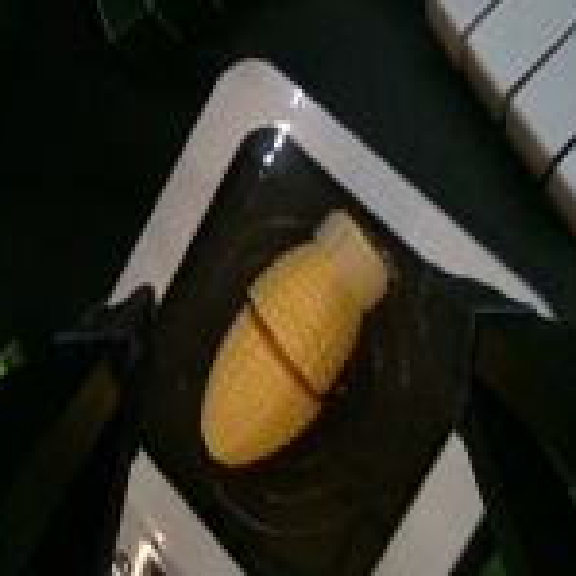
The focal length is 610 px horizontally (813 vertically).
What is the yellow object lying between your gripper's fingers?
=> It looks like a toy ear of corn.
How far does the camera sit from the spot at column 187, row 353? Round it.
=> ~0.29m
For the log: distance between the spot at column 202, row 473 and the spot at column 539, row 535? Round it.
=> ~0.20m
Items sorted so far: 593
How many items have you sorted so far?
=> I have sorted 593 items so far.
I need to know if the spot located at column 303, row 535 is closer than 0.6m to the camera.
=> yes
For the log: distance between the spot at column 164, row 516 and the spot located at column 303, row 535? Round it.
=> ~0.07m
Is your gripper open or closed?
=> Open
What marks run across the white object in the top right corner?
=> Thin dark lines
